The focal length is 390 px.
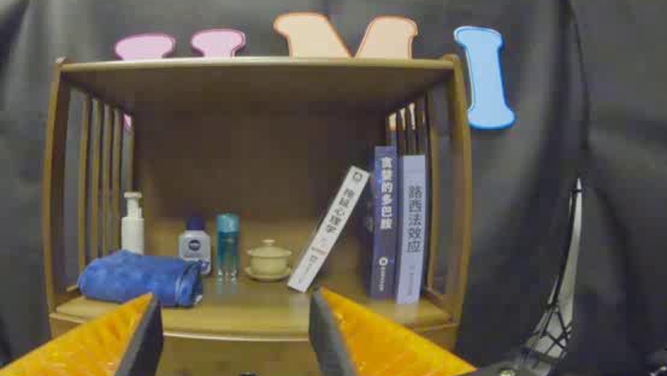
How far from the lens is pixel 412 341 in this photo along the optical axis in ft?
0.379

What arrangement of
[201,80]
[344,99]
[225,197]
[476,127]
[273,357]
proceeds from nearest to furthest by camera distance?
[273,357] < [201,80] < [344,99] < [225,197] < [476,127]

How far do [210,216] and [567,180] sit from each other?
100.5 cm

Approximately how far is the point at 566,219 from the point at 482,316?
0.409 metres

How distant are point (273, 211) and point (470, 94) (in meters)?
0.604

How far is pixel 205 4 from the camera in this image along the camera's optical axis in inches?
33.07

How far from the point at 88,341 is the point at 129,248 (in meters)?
0.650

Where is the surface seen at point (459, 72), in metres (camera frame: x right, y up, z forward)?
(0.186, 0.177, 0.520)

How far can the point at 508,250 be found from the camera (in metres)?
1.007

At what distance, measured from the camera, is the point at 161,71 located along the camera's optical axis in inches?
18.42

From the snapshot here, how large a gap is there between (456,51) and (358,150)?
0.437 m

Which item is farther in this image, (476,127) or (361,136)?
(476,127)

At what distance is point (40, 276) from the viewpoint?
693 millimetres

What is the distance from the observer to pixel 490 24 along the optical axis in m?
0.985

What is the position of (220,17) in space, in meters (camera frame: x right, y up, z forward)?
(-0.258, 0.475, 0.847)

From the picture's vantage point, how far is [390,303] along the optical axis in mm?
574

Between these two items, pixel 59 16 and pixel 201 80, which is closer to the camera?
pixel 201 80

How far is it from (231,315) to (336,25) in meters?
0.776

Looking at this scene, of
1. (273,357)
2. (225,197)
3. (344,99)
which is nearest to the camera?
(273,357)

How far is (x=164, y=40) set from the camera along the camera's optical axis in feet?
2.697

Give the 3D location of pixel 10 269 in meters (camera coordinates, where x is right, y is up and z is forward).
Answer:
(-0.695, -0.239, 0.647)

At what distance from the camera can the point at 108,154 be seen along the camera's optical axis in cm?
62.1

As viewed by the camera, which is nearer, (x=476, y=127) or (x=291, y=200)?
(x=291, y=200)
